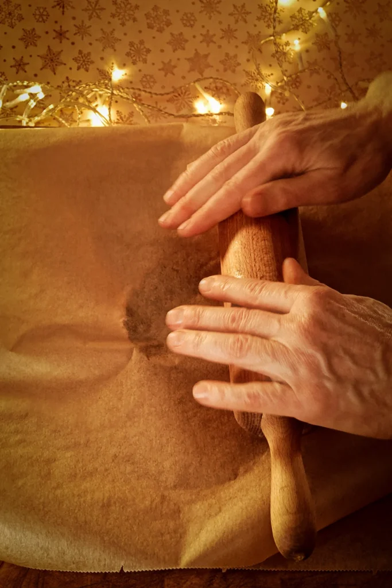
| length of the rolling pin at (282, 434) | 0.370 m |
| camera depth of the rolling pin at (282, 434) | 0.412 m |
